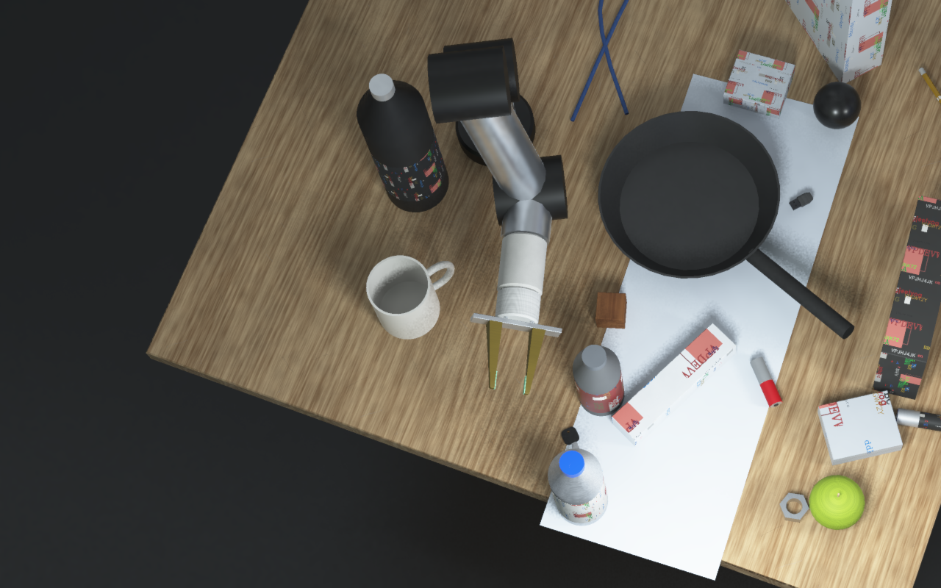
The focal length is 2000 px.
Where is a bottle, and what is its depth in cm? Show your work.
Location: (403, 144)
Endpoints: (371, 154), (433, 130)
Size in pixels = √((433 − 371)² + (154 − 130)²) = 66 px
Physical size ≈ 8.5 cm
Distance from the camera = focal length × physical size ÷ size in pixels = 2000 × 8.5 ÷ 66 = 257.6 cm
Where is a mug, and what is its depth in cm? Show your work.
Location: (406, 295)
Endpoints: (403, 338), (412, 257)
Size in pixels = √((412 − 403)² + (338 − 257)²) = 81 px
Physical size ≈ 10.9 cm
Distance from the camera = focal length × physical size ÷ size in pixels = 2000 × 10.9 ÷ 81 = 269.1 cm
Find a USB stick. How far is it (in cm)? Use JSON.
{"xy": [801, 201], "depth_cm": 266.1}
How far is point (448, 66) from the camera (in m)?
2.335
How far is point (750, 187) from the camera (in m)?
2.683
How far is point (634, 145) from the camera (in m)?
2.698
